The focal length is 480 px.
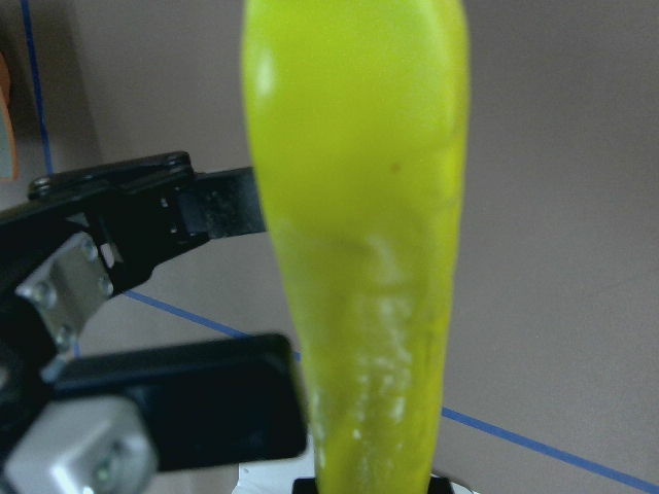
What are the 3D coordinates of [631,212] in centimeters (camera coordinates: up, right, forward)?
(2.2, 20.0, 31.4)

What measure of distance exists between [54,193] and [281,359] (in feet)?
0.36

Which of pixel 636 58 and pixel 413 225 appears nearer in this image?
pixel 413 225

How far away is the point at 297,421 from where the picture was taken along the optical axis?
0.10 meters

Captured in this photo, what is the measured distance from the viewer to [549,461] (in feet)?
1.34

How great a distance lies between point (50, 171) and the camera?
1.737 feet

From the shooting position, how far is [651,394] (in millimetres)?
354

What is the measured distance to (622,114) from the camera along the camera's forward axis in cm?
29.6

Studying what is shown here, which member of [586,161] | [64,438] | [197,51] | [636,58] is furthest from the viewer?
[197,51]

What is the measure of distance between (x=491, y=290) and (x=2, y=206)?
1.913 ft

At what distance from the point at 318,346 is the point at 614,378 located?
0.31 metres

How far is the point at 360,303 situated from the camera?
0.484 feet

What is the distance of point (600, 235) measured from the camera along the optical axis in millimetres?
327

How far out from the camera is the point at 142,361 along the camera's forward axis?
0.325ft

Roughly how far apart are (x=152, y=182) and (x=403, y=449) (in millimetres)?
128

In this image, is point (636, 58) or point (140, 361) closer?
point (140, 361)

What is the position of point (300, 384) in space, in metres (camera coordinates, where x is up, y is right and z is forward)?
(-0.031, -0.007, 0.106)

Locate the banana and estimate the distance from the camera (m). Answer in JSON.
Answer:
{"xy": [359, 256], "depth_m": 0.140}
